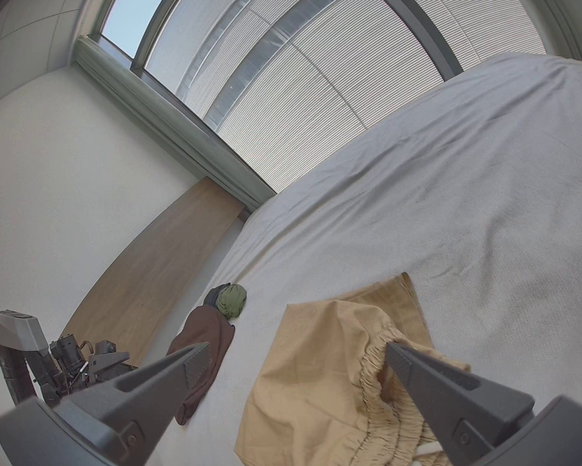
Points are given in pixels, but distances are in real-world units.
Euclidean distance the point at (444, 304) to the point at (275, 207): 96.3 cm.
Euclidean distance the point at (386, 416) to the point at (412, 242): 21.8 cm.
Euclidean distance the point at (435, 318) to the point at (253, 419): 23.1 cm.
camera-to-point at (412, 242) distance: 24.3 cm.
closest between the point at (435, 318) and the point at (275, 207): The point at (435, 318).
